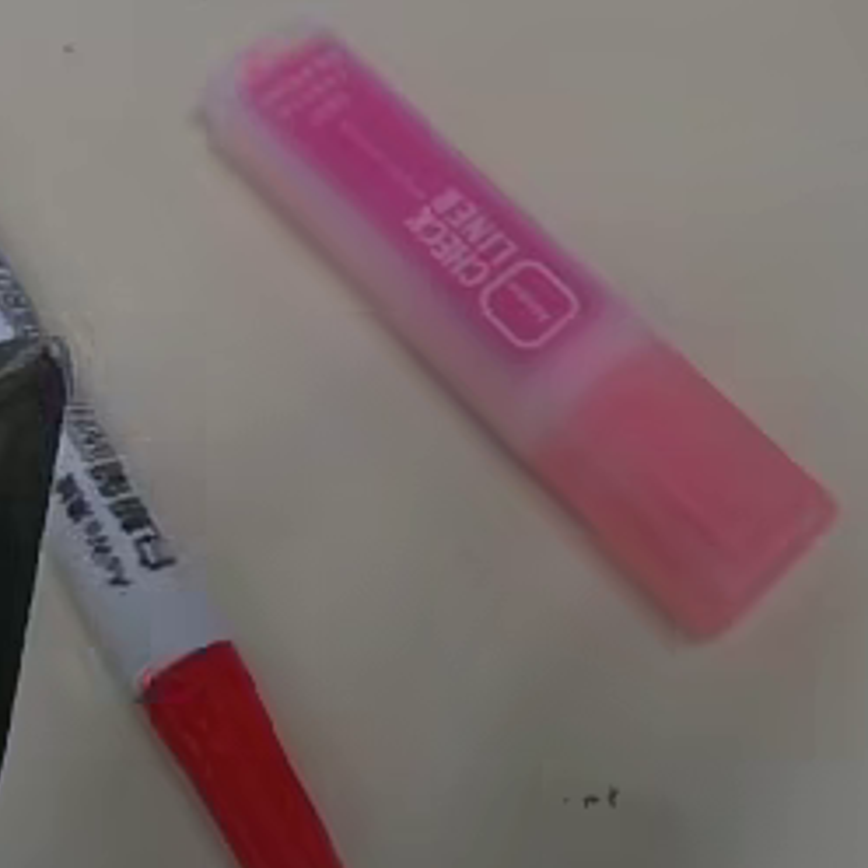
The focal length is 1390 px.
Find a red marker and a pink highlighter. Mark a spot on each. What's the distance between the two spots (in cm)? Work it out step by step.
Red marker: at (162, 638), depth ≈ 16.9 cm
Pink highlighter: at (691, 498), depth ≈ 17.8 cm
Difference across the image ≈ 6.8 cm
Depth difference = 17.8 - 16.9 = 0.9 cm
Straight-line distance = √(difference across the image² + depth difference²) = √(6.8² + 0.9²) = 6.9 cm
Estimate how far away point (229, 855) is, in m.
0.166
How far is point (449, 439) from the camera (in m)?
0.195
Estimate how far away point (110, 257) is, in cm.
20.8
